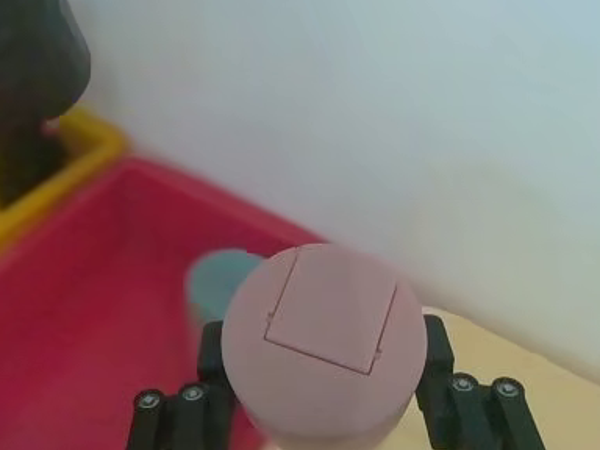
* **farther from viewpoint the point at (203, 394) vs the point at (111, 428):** point at (111, 428)
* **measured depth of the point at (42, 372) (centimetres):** 35.9
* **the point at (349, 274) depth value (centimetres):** 16.0
